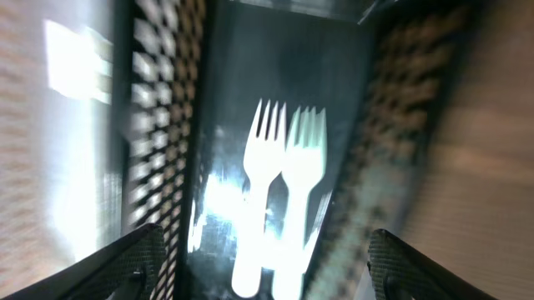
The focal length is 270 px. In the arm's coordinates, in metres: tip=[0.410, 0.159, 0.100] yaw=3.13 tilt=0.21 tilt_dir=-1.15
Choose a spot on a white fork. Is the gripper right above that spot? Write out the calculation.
White fork: pixel (264, 150)
Going straight down, the gripper lands at: (278, 162)
Error right in the picture: about -0.010 m
Error up in the picture: about 0.008 m
Picture right, in the arm's axes = (cos(yaw), sin(yaw)) = (cos(3.13), sin(3.13)) = (-1.000, 0.012)
Picture up, in the arm's axes = (-sin(yaw), cos(yaw)) = (-0.012, -1.000)
Move = error right * picture right + error up * picture up = -0.010 * (-1.000, 0.012) + 0.008 * (-0.012, -1.000) = (0.010, -0.008) m
Goal = tip + move = (0.410, 0.159) + (0.010, -0.008) = (0.420, 0.151) m
Distance to move = sqrt(0.010^2 + (-0.008)^2) = 0.013 m
Lined up (within 0.02 m)? 0.013 < 0.02, so yes
